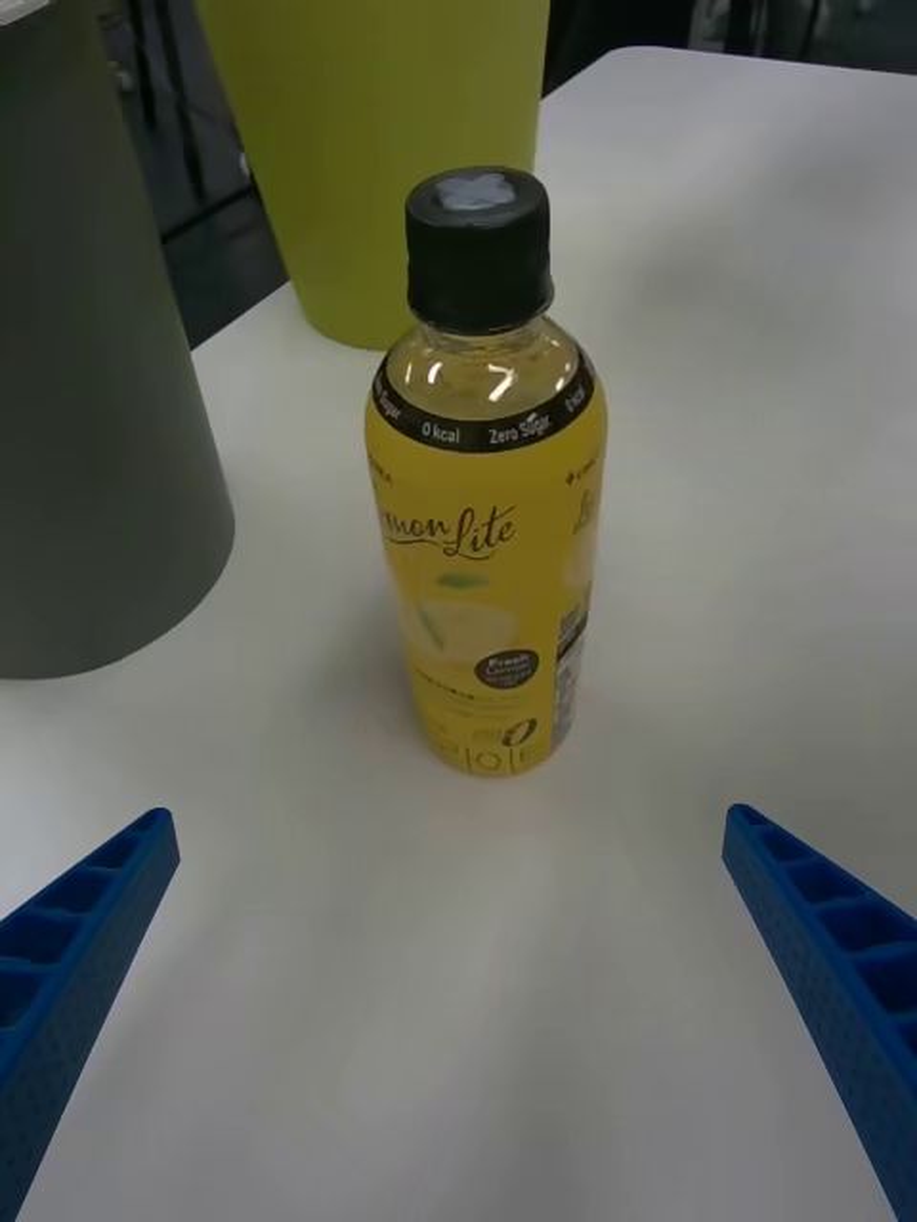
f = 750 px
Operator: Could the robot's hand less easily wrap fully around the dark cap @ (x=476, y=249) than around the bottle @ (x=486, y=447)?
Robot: No.
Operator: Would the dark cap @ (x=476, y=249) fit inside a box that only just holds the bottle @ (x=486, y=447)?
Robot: Yes.
